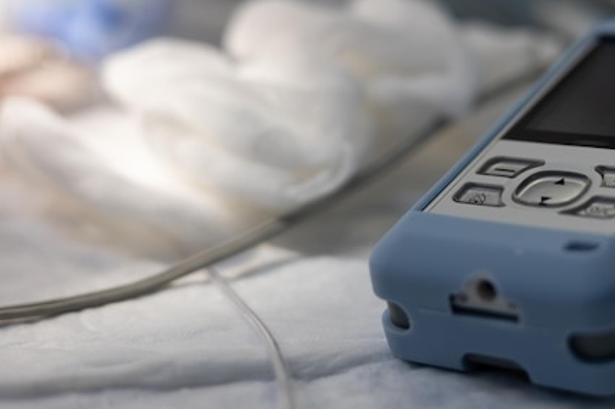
does the handheld medical monitor sit further than 30 centimeters away from the lens
Return a boolean. True
please estimate depth for the blue rubber protective case
A rough figure will do. Approx. 44 centimeters
what depth is the blurred white cloth bundle at
A rough figure will do. Approx. 58 centimeters
I need to know which is nearer the camera, point (x=309, y=99) or the round directional pad. The round directional pad
Point (x=72, y=13) or point (x=22, y=204), which one's closer? Point (x=22, y=204)
depth of point (x=519, y=73)
A rough figure will do. Approx. 68 centimeters
